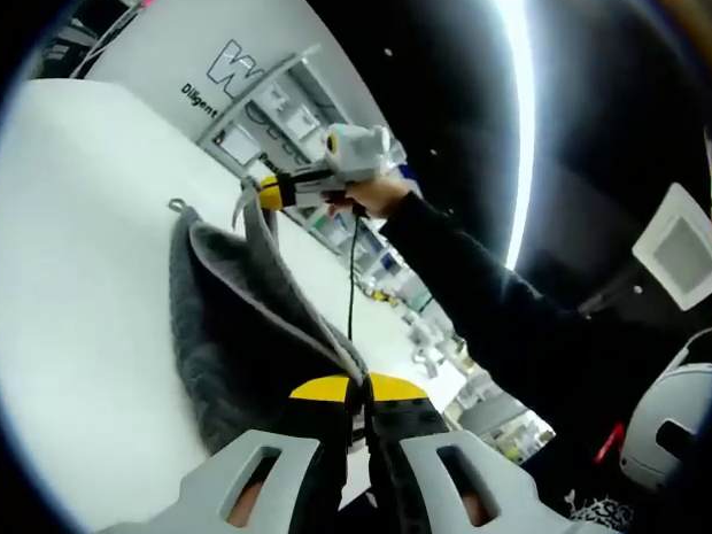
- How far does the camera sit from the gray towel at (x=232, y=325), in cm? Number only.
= 18.6
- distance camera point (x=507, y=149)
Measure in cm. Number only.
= 220.4
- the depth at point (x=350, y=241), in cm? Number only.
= 364.5
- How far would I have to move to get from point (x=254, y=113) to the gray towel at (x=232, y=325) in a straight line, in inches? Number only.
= 109.3
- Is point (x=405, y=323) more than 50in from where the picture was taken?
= yes
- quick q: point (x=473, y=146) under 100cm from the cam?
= no
